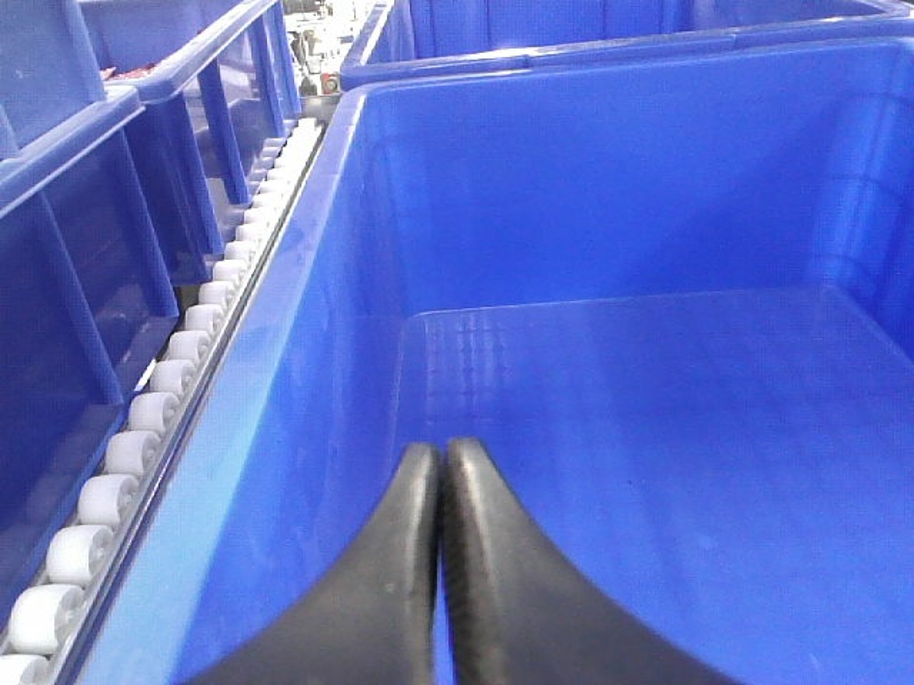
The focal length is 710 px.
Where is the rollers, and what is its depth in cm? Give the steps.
Location: (159, 400)
Edge pixels: (130, 406), (172, 416)
Apparent size = √((172 - 130)² + (416 - 406)²) = 43 px
True size ≈ 2.6 cm
Depth = focal length × true size / apparent size = 710 × 2.6 / 43 = 42.9 cm
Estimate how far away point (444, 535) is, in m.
0.103
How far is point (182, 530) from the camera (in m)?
0.137
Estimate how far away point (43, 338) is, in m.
0.377
